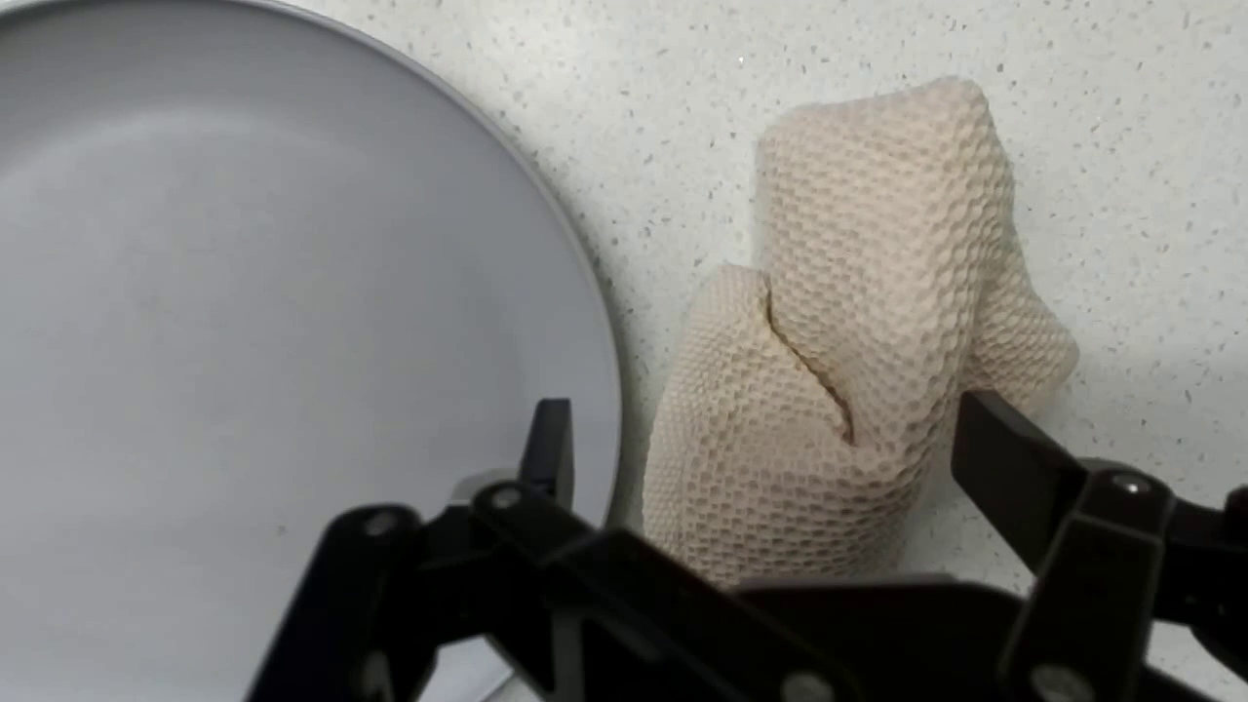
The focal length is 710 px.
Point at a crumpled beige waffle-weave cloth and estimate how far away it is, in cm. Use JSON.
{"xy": [869, 292], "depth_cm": 20.6}
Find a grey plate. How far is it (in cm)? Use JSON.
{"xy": [292, 292], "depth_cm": 23.9}
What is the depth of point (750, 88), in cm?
25.5
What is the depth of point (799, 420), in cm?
21.7
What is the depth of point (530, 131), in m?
0.246
